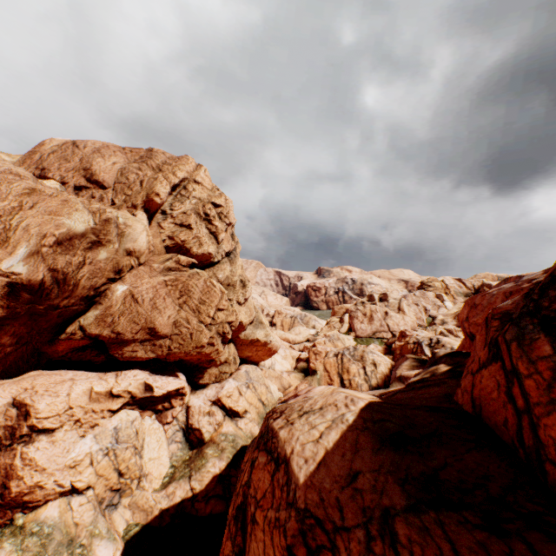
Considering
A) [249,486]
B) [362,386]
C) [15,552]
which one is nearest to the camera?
[249,486]

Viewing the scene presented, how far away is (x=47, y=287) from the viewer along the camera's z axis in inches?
674

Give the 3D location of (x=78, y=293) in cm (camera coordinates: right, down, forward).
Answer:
(-1432, 109, 1997)

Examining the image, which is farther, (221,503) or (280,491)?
(221,503)

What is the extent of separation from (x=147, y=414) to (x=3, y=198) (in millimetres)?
20275

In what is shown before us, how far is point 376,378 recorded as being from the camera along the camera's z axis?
37.8 meters

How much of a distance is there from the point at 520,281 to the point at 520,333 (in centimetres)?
549

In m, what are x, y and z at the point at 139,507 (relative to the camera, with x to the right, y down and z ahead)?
(-10.81, 17.93, 21.69)

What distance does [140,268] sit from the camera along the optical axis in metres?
25.7

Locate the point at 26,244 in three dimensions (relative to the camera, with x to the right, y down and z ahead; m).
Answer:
(-13.88, -1.85, 15.34)

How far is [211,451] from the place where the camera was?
2597cm

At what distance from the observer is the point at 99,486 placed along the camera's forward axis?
20.2 metres

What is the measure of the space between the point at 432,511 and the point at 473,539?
100 cm

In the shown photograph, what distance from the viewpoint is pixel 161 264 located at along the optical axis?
87.2 feet

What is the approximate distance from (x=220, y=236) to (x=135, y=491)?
24.5 meters

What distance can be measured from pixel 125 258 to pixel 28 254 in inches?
362

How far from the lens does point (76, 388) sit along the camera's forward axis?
20578mm

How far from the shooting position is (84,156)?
90.8 feet

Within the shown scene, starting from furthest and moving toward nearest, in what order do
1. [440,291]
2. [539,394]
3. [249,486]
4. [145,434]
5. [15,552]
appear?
[440,291]
[145,434]
[15,552]
[249,486]
[539,394]

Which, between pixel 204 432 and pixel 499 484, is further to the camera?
pixel 204 432

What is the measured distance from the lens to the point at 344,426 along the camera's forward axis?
10781 mm

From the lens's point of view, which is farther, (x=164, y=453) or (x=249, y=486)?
(x=164, y=453)

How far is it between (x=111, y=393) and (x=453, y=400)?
77.8 feet
